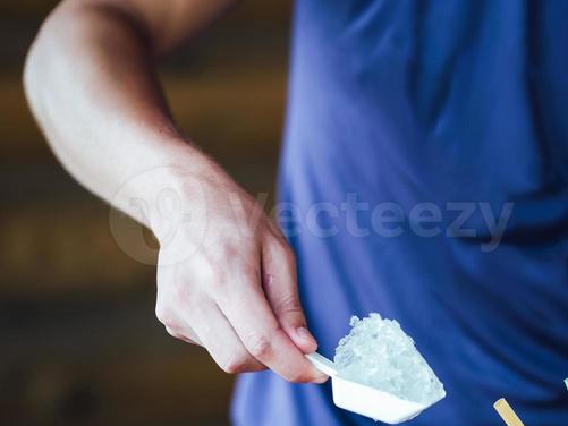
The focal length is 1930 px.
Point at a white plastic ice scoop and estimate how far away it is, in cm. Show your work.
Position in the image: (380, 373)
Opposite edges: (337, 346), (433, 405)
Span in the image = √((433 − 337)² + (405 − 346)²) = 113 px
Real span ≈ 5.9 cm
Distance = focal length × real span ÷ span in the image = 1930 × 5.9 ÷ 113 = 100.8 cm
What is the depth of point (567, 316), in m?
1.267
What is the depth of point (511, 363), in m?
1.268
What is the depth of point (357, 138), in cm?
125.4
